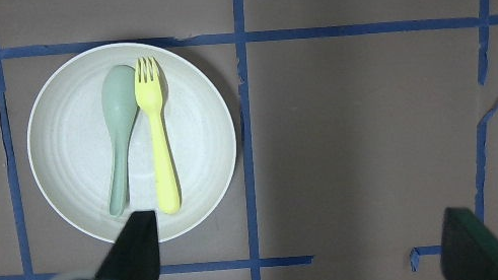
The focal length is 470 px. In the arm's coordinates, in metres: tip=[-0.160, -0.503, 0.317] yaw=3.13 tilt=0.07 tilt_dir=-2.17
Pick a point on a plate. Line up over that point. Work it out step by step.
Plate: at (68, 139)
Going straight down, the gripper lands at: (270, 100)
Error right in the picture ≈ -0.201 m
Error up in the picture ≈ -0.035 m
Picture right, in the arm's axes = (cos(yaw), sin(yaw)) = (cos(3.13), sin(3.13)) = (-1.000, 0.012)
Picture up, in the arm's axes = (-sin(yaw), cos(yaw)) = (-0.012, -1.000)
Move = error right × picture right + error up × picture up = -0.201 × (-1.000, 0.012) + (-0.035) × (-0.012, -1.000) = (0.201, 0.033) m
New position = tip + move = (-0.160, -0.503) + (0.201, 0.033) = (0.041, -0.470) m
Distance to move = √(0.201² + 0.033²) = 0.204 m
Lined up to begin with (within 0.02 m)? 0.204 ≥ 0.02, so no
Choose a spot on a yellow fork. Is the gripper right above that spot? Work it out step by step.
Yellow fork: at (149, 97)
Going straight down, the gripper lands at: (270, 100)
Error right in the picture ≈ -0.114 m
Error up in the picture ≈ 0.007 m
Picture right, in the arm's axes = (cos(yaw), sin(yaw)) = (cos(3.13), sin(3.13)) = (-1.000, 0.012)
Picture up, in the arm's axes = (-sin(yaw), cos(yaw)) = (-0.012, -1.000)
Move = error right × picture right + error up × picture up = -0.114 × (-1.000, 0.012) + 0.007 × (-0.012, -1.000) = (0.114, -0.008) m
New position = tip + move = (-0.160, -0.503) + (0.114, -0.008) = (-0.046, -0.511) m
Distance to move = √(0.114² + (-0.008)²) = 0.114 m
Lined up (within 0.02 m)? 0.114 ≥ 0.02, so no
